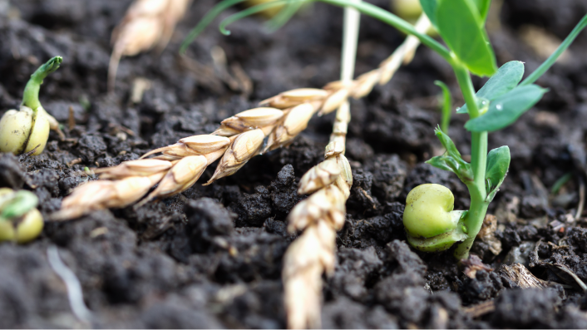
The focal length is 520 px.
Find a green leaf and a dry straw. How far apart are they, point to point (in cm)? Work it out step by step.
Green leaf: pixel (506, 109), depth: about 6.8 cm
Dry straw: pixel (224, 146), depth: about 8.4 cm
Difference in the image plane: about 3.9 cm
Depth difference = 8.4 - 6.8 = 1.6 cm
Straight-line distance = sqrt(difference in the image plane^2 + depth difference^2) = sqrt(3.9^2 + 1.6^2) = 4.2 cm
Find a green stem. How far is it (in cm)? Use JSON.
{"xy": [475, 164], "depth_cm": 7.5}
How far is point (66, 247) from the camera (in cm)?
6.7
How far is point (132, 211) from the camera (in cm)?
7.5
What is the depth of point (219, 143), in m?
0.08
